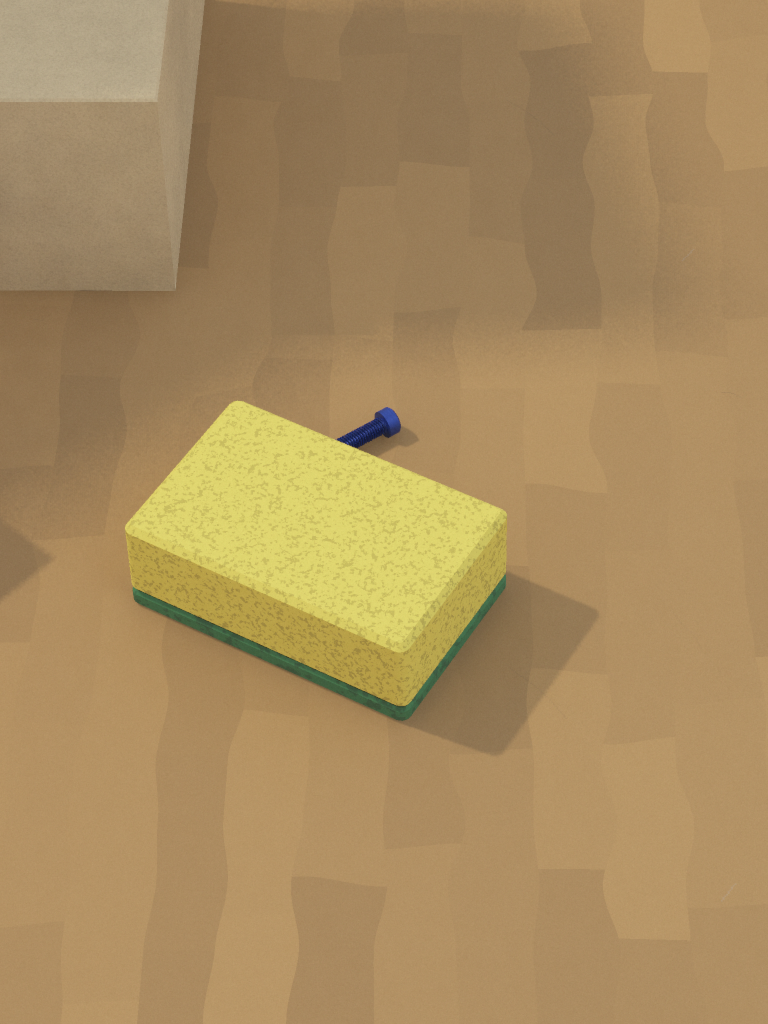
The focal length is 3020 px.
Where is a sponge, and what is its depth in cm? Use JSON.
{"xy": [318, 558], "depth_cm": 90.3}
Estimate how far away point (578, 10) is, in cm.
113.2
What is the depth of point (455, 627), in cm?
91.1
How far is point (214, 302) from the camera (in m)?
1.03
